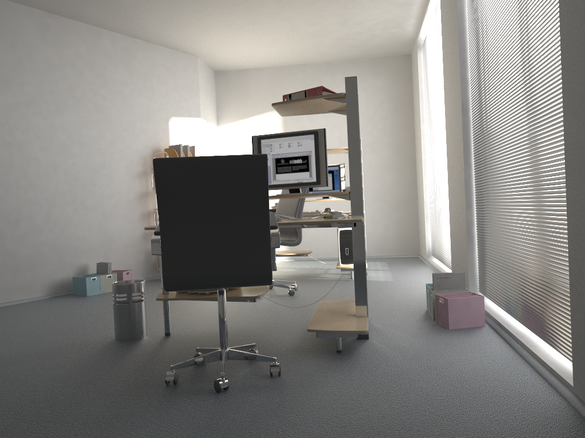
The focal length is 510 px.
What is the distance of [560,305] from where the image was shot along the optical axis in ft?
7.40

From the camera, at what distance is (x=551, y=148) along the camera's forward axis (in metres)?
2.28

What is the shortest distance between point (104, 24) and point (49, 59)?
2.59ft

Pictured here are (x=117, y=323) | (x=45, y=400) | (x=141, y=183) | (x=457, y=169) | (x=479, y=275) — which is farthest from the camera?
(x=141, y=183)

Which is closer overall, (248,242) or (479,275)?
(248,242)

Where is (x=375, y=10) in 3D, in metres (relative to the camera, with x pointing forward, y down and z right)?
(5.71, -2.35, 0.94)

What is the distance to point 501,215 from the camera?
316 centimetres

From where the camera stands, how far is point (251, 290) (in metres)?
3.30

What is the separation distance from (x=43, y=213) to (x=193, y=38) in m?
2.80

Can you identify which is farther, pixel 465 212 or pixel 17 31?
pixel 17 31

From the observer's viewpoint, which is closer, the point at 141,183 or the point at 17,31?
the point at 17,31

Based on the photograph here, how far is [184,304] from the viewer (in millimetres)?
4494

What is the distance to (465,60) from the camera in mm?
3916

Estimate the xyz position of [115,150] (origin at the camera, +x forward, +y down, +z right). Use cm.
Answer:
(595, -80, -208)

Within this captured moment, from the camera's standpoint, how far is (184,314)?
13.2 feet

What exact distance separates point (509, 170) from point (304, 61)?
5.15m

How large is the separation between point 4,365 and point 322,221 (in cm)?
196

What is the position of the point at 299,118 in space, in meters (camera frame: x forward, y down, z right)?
(7.72, -1.53, 0.10)

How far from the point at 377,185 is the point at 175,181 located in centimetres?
571

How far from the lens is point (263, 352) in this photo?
2847mm

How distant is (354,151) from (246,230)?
104 cm

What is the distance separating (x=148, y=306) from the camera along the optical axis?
4.47 m

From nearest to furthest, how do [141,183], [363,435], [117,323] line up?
[363,435]
[117,323]
[141,183]
